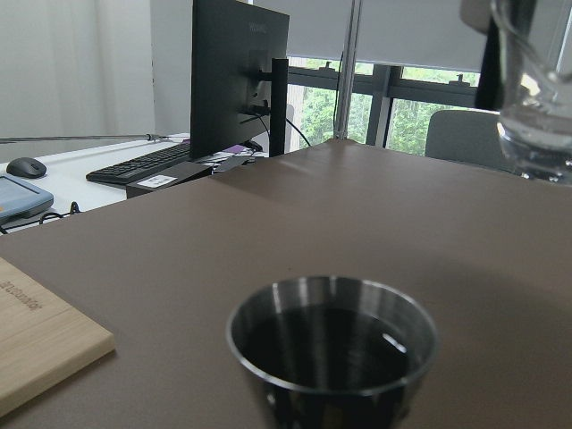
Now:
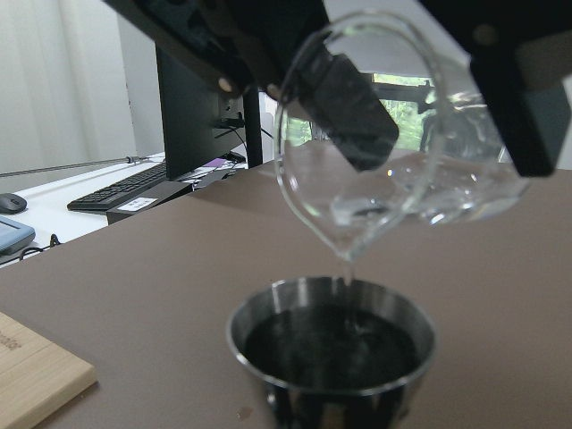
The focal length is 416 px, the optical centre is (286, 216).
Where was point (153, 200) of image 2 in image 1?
[172, 179]
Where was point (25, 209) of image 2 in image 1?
[44, 175]
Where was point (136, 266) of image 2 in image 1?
[155, 242]
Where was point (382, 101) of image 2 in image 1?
moved
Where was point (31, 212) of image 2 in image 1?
[51, 178]
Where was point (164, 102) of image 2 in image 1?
[195, 82]
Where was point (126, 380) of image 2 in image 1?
[143, 351]
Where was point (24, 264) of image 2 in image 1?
[44, 229]
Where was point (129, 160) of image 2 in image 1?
[149, 137]
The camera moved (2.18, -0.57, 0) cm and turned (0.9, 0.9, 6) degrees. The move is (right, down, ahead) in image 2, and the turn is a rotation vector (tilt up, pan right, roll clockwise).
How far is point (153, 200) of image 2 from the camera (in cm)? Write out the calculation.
Match in image 1: (172, 179)
Lens distortion: small
Corrected for the turn = (172, 179) rotated by (-0.9, -0.9, -6) degrees = (162, 198)
Disparity in x = 162 - 153 = 9 px, too small to triangulate
Estimated depth: about 93.8 cm
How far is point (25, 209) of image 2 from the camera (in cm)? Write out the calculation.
Match in image 1: (44, 175)
Lens distortion: small
Corrected for the turn = (44, 175) rotated by (-0.9, -0.9, -6) degrees = (33, 207)
Disparity in x = 33 - 25 = 8 px, too small to triangulate
Estimated depth: about 108.8 cm
